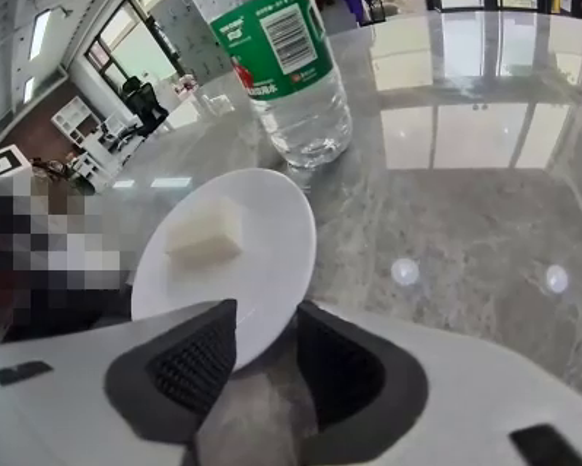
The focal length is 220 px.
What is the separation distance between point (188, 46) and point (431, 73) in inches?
140.64

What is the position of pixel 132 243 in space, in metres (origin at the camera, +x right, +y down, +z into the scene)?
(-0.173, 0.017, 0.207)

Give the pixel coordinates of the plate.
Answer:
(248, 251)

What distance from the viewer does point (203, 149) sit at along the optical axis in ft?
0.841

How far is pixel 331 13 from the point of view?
1.812 metres

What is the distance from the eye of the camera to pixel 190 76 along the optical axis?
284.0 centimetres

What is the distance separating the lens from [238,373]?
0.357ft

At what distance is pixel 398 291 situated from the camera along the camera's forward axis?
103 mm

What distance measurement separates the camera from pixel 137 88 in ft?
7.650

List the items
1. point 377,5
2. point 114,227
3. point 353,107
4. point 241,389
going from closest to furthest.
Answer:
point 241,389
point 353,107
point 114,227
point 377,5

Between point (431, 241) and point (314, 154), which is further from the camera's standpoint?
point (314, 154)

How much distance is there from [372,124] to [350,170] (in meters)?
0.053

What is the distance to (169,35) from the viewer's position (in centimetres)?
209.3

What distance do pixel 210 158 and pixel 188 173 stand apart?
0.107 ft

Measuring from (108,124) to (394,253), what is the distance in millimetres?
5802

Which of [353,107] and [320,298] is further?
[353,107]

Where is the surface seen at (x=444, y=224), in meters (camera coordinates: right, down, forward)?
(0.082, -0.002, 0.109)

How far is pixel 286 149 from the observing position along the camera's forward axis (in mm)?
153
